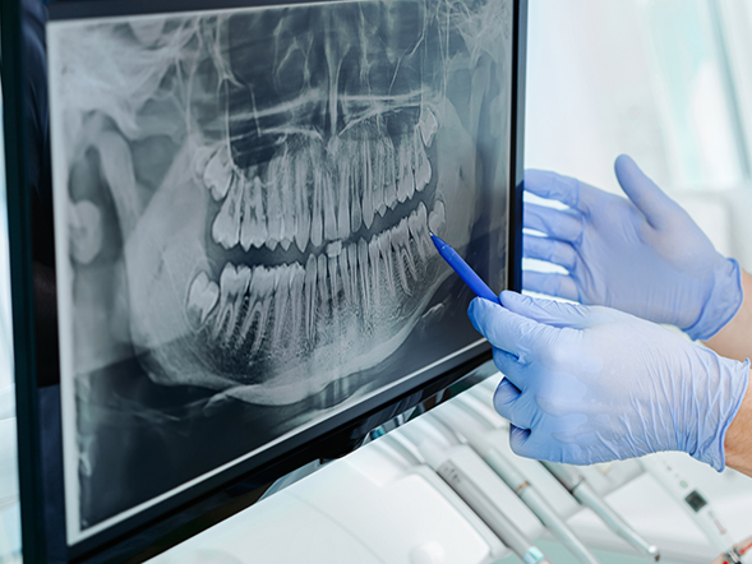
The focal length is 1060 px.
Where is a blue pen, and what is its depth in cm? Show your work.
Position in the image: (464, 269)
Edge pixels: (429, 231), (497, 304)
Apparent span = sqrt((497 - 429)^2 + (304 - 231)^2) = 100 px
Physical span ≈ 6.2 cm
Distance = focal length * physical span / apparent span = 1060 * 6.2 / 100 = 65.7 cm
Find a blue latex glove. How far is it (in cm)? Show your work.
Position in the image: (604, 383)
Edge pixels: (474, 324), (732, 419)
Apparent span = sqrt((732 - 474)^2 + (419 - 324)^2) = 275 px
Physical span ≈ 17.4 cm
Distance = focal length * physical span / apparent span = 1060 * 17.4 / 275 = 67.1 cm
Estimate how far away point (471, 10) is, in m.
0.658
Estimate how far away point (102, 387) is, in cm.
51.2
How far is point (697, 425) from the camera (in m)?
0.679
